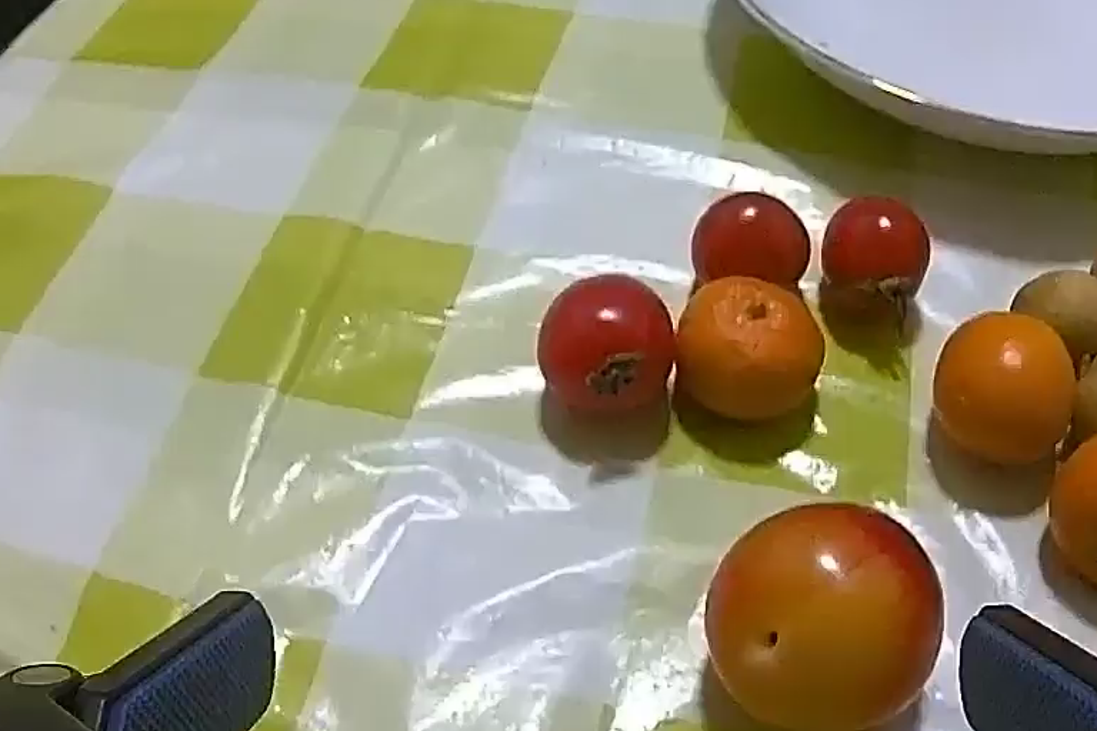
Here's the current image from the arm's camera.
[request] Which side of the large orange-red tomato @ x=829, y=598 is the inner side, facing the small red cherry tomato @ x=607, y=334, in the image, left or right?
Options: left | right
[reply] left
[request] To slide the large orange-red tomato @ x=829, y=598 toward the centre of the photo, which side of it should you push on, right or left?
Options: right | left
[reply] right
